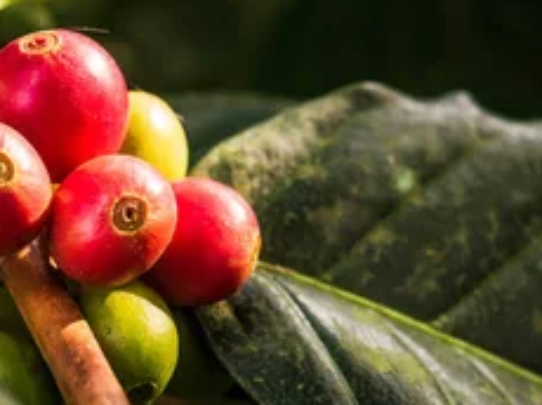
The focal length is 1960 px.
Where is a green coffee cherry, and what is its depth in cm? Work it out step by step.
Location: (135, 337)
Edges: (111, 288), (161, 392)
Size in the image = sqrt((161 - 111)**2 + (392 - 288)**2) = 115 px
Real size ~ 1.1 cm
Depth = focal length * real size / size in the image = 1960 * 1.1 / 115 = 18.7 cm
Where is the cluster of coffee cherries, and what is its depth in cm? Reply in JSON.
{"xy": [10, 158], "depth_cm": 18.5}
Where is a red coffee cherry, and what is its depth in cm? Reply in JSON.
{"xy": [60, 97], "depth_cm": 19.3}
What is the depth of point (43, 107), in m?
0.193
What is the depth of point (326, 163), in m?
0.217
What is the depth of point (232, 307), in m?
0.203
